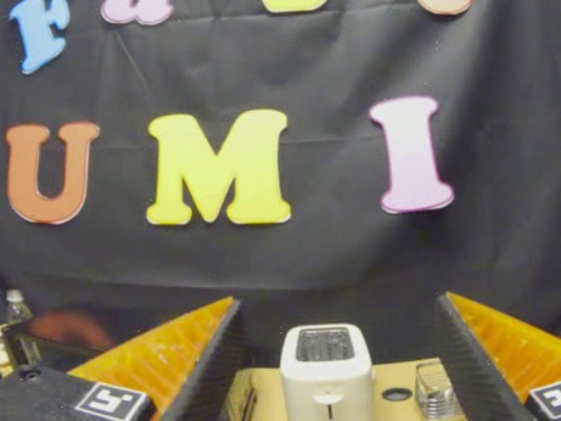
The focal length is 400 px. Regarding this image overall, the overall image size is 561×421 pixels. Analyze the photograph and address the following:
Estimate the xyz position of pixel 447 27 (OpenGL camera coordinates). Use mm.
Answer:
(428, 528, -842)

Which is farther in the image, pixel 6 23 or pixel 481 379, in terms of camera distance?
pixel 6 23

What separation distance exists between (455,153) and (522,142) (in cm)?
18.5

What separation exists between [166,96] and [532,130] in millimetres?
934

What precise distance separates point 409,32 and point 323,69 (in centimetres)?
25.3

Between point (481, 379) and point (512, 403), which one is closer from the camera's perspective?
point (512, 403)

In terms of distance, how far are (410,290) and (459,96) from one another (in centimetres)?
52.8

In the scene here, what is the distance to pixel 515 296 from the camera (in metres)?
0.815

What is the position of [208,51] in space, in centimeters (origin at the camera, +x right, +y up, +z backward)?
(-19.6, 45.6, -92.6)

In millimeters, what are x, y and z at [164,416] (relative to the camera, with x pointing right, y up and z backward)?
(-29, -57, -80)

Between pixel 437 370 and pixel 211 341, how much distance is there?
0.538m

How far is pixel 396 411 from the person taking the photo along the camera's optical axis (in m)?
0.543

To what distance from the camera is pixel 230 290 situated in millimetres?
906

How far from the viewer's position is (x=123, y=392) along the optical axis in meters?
0.081

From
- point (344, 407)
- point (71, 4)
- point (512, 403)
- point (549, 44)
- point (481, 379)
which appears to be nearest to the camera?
point (512, 403)

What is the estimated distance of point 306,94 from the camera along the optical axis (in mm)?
903

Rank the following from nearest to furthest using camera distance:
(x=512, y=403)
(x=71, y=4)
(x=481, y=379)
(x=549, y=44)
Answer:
(x=512, y=403), (x=481, y=379), (x=549, y=44), (x=71, y=4)

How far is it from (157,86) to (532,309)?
45.40 inches

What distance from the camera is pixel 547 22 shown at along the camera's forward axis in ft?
2.504

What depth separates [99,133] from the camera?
0.938 meters

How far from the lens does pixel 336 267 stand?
34.21 inches

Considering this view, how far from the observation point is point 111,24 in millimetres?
945

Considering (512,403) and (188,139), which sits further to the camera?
(188,139)
